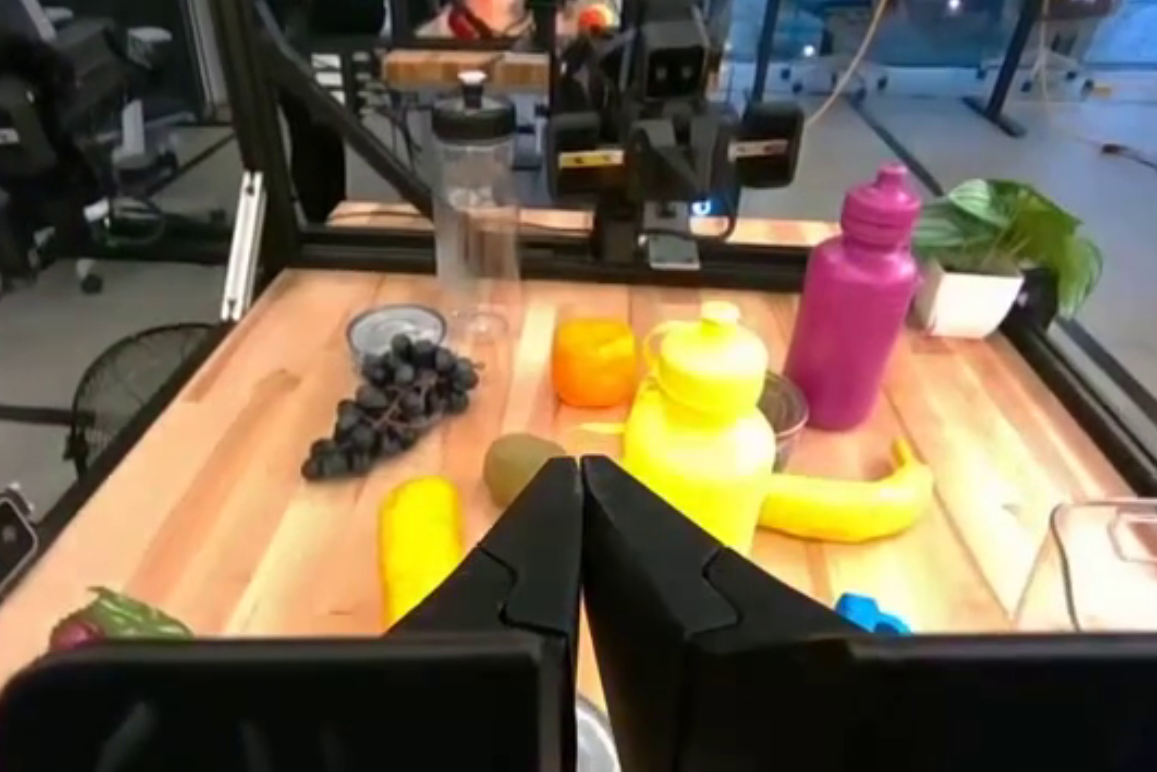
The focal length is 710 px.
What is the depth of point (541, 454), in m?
0.461
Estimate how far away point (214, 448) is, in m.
0.534
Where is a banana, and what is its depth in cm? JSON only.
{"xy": [844, 511], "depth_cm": 44.0}
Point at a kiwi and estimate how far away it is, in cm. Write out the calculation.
Location: (519, 452)
Edges: (488, 485), (540, 438)
Span in the image = sqrt((540 - 488)^2 + (485 - 438)^2) = 70 px
Physical span: about 4.6 cm
Distance = focal length * physical span / span in the image = 710 * 4.6 / 70 = 46.7 cm
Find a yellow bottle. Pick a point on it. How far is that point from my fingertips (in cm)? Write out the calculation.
Where the fingertips would meet: pixel (592, 494), depth: about 10.9 cm
Yellow bottle: pixel (698, 435), depth: about 32.4 cm
Forward = object depth - fingertip depth = 32.4 - 10.9 = 21.5 cm
Right of the fingertips: about 6.9 cm
Down from the fingertips: about 1.0 cm
Straight-line distance = sqrt(forward^2 + right^2 + down^2) = sqrt(21.5^2 + 6.9^2 + 1.0^2) = 22.6 cm
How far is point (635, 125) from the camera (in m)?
0.508
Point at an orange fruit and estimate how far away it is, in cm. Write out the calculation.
Location: (593, 345)
Edges: (594, 319), (594, 406)
Span in the image = 406 - 319 = 87 px
Physical span: about 6.9 cm
Distance = focal length * physical span / span in the image = 710 * 6.9 / 87 = 56.3 cm
